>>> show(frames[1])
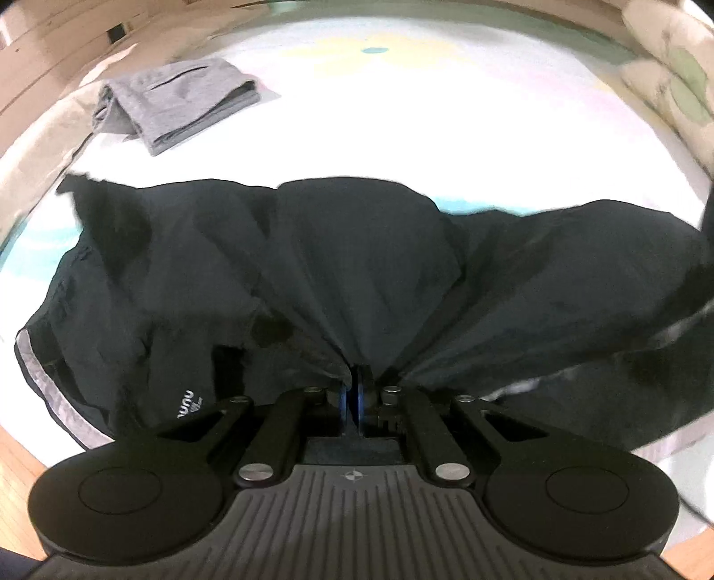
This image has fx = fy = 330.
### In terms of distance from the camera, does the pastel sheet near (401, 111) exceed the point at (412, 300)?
Yes.

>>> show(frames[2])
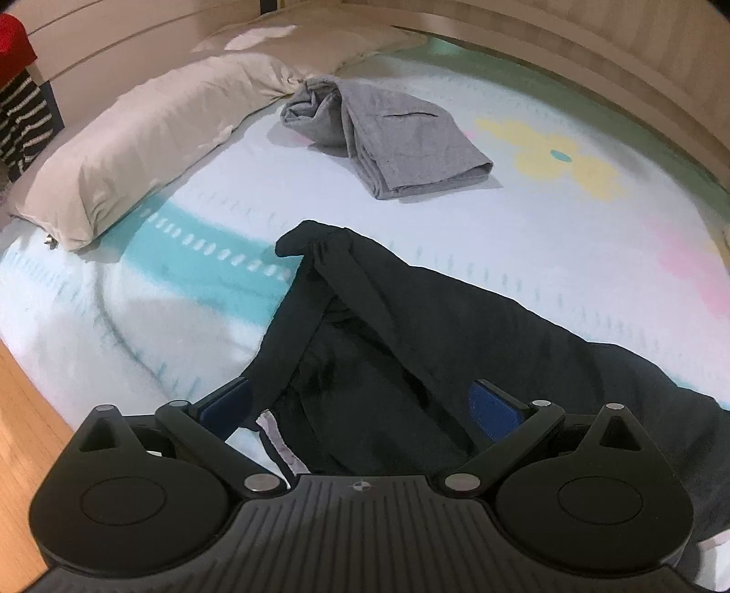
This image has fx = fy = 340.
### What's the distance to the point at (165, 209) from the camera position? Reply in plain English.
The depth of the point at (165, 209) is 351mm.

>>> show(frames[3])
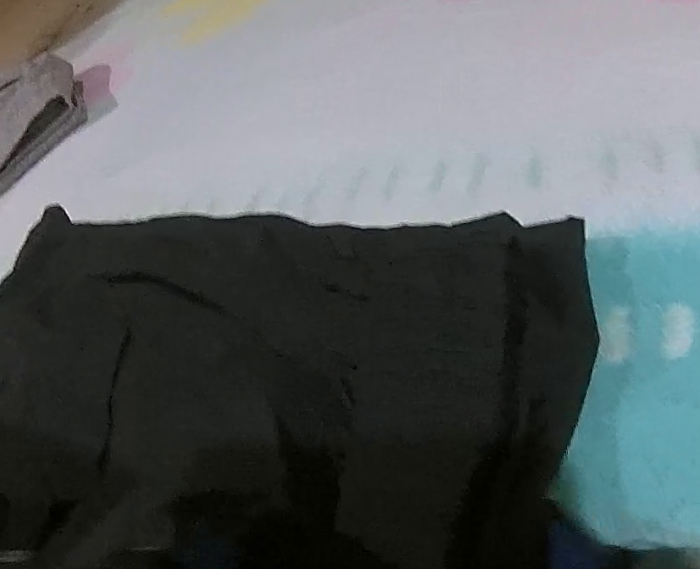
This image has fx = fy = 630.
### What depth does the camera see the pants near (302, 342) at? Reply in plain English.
The scene depth at the pants near (302, 342) is 185mm.

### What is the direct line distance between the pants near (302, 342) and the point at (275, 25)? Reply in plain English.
Measured point to point, the pants near (302, 342) and the point at (275, 25) are 366mm apart.

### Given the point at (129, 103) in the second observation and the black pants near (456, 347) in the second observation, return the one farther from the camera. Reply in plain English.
Looking at the point at (129, 103) in the second observation and the black pants near (456, 347) in the second observation, the one further back is the point at (129, 103) in the second observation.

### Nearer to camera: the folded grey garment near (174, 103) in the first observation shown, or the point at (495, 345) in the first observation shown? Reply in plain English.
Of the point at (495, 345) in the first observation shown and the folded grey garment near (174, 103) in the first observation shown, the one nearer the lens is the point at (495, 345) in the first observation shown.

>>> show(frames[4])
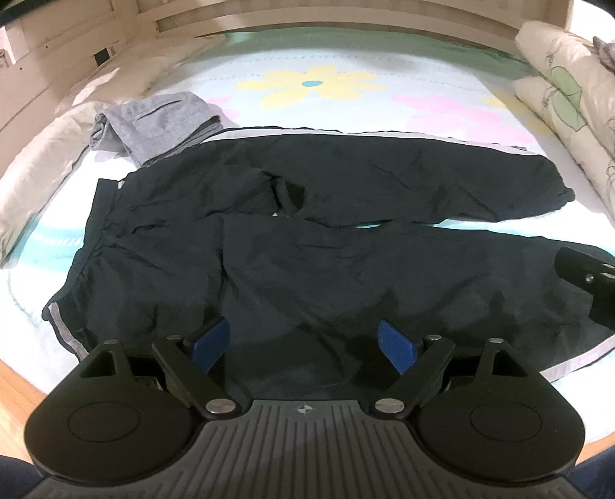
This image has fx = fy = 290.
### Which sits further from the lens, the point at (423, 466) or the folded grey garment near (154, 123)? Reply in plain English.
Of the folded grey garment near (154, 123) and the point at (423, 466), the one sitting further away is the folded grey garment near (154, 123).

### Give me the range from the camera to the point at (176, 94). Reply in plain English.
Along the camera's viewing axis, the point at (176, 94) is 468mm out.

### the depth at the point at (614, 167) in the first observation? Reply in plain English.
The depth of the point at (614, 167) in the first observation is 294mm.

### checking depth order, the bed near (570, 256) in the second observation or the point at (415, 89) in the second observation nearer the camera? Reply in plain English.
Weighing the bed near (570, 256) in the second observation against the point at (415, 89) in the second observation for camera distance, the nearer is the bed near (570, 256) in the second observation.

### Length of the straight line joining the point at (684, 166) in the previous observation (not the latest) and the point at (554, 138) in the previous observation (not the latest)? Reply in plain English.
Measured point to point, the point at (684, 166) in the previous observation (not the latest) and the point at (554, 138) in the previous observation (not the latest) are 55mm apart.

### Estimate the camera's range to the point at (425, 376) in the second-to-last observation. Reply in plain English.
The camera sees the point at (425, 376) in the second-to-last observation at a depth of 158mm.

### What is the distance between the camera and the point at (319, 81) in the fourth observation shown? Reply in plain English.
The point at (319, 81) in the fourth observation shown appears at a camera distance of 582mm.

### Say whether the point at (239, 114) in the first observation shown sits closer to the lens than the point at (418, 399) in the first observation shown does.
No.

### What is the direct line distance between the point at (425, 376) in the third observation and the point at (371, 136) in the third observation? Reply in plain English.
The distance of the point at (425, 376) in the third observation from the point at (371, 136) in the third observation is about 167mm.

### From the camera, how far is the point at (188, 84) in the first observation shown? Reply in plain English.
The depth of the point at (188, 84) in the first observation shown is 373mm.

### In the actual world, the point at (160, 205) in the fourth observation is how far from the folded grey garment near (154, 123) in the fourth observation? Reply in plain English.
As the crow flies, the point at (160, 205) in the fourth observation to the folded grey garment near (154, 123) in the fourth observation is 212mm.

